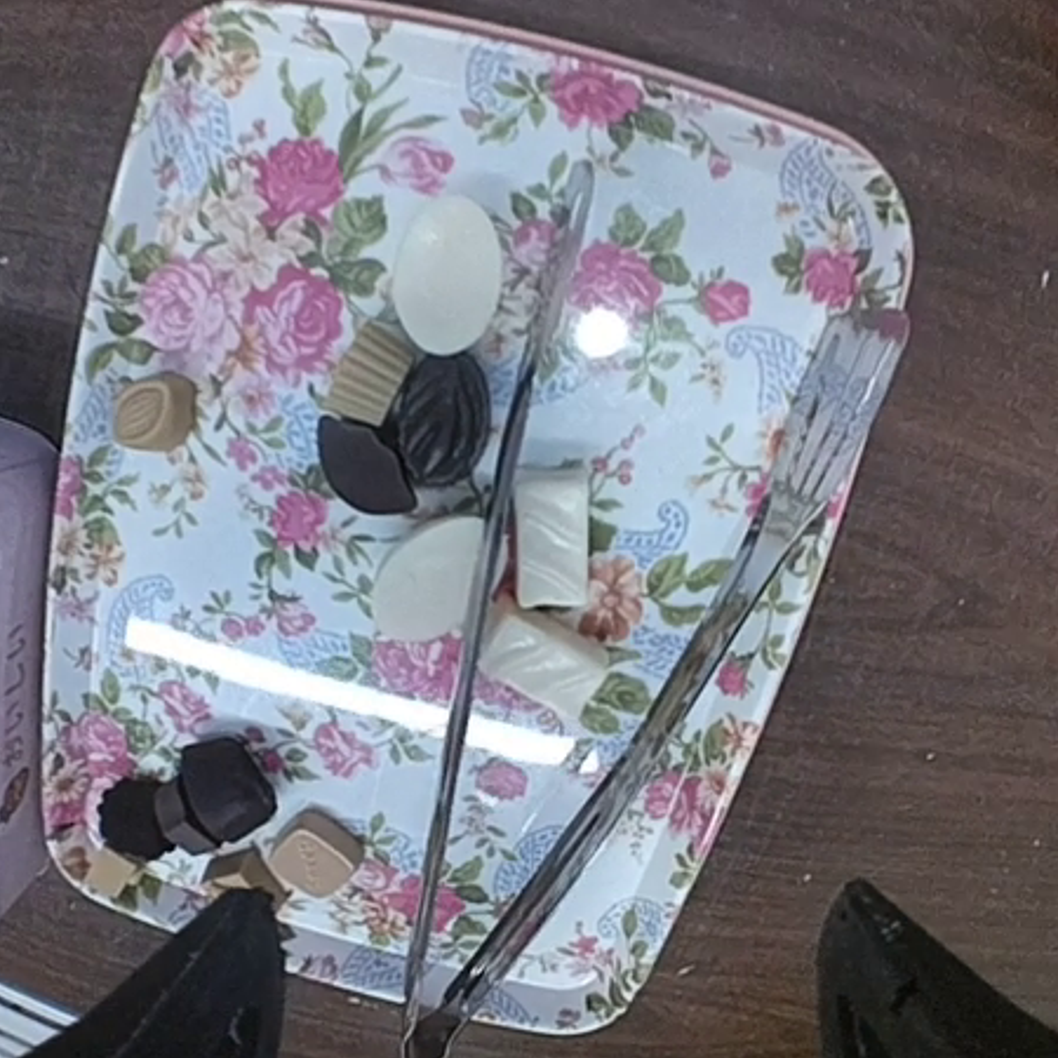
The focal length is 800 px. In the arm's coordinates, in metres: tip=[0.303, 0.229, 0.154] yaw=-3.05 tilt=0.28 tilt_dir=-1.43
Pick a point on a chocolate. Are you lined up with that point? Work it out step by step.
Chocolate: at (363, 466)
Where the gripper would land: (550, 651)
Gap right in the picture ≈ -0.048 m
Gap up in the picture ≈ 0.051 m
Picture right, in the arm's axes = (cos(yaw), sin(yaw)) = (cos(-3.05), sin(-3.05)) = (-0.996, -0.091)
Picture up, in the arm's axes = (-sin(yaw), cos(yaw)) = (0.091, -0.996)
Move = gap right · picture right + gap up · picture up = -0.048 · (-0.996, -0.091) + 0.051 · (0.091, -0.996) = (0.052, -0.046) m
New position = tip + move = (0.303, 0.229) + (0.052, -0.046) = (0.355, 0.183) m
Distance to move = √(0.052² + (-0.046)²) = 0.069 m
Lined up (within 0.02 m)? 0.069 ≥ 0.02, so no
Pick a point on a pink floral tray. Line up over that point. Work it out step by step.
Pink floral tray: at (299, 118)
Where the gripper would land: (550, 651)
Gap right in the picture ≈ -0.066 m
Gap up in the picture ≈ 0.148 m
Picture right, in the arm's axes = (cos(yaw), sin(yaw)) = (cos(-3.05), sin(-3.05)) = (-0.996, -0.091)
Picture up, in the arm's axes = (-sin(yaw), cos(yaw)) = (0.091, -0.996)
Move = gap right · picture right + gap up · picture up = -0.066 · (-0.996, -0.091) + 0.148 · (0.091, -0.996) = (0.079, -0.141) m
New position = tip + move = (0.303, 0.229) + (0.079, -0.141) = (0.382, 0.088) m
Distance to move = √(0.079² + (-0.141)²) = 0.162 m
Already lined up (within 0.02 m)? 0.162 ≥ 0.02, so no
